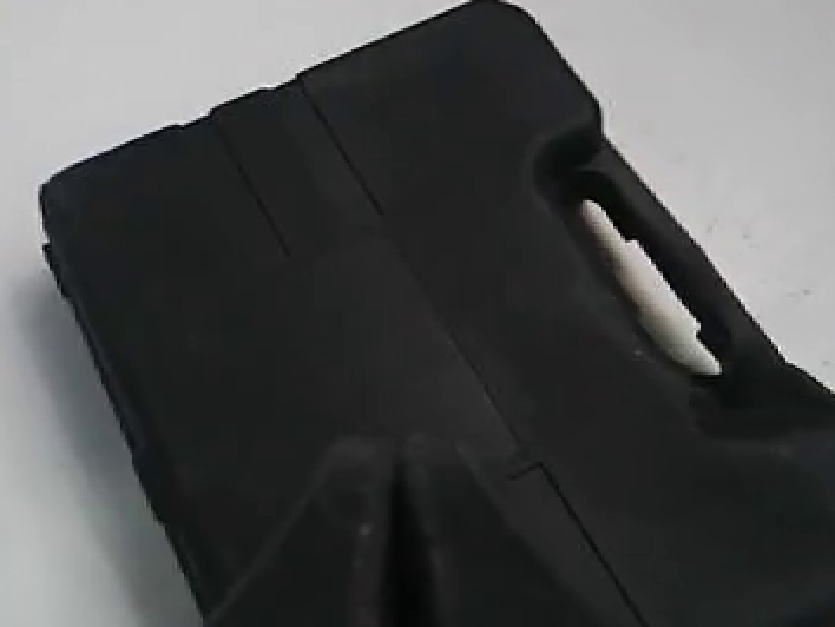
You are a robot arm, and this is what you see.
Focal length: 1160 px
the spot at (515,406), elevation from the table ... 57 millimetres
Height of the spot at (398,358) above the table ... 58 millimetres
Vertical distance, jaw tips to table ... 290 millimetres
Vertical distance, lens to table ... 408 millimetres
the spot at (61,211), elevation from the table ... 56 millimetres
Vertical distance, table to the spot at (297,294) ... 58 millimetres
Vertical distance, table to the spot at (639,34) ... 0 millimetres
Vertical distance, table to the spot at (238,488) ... 59 millimetres
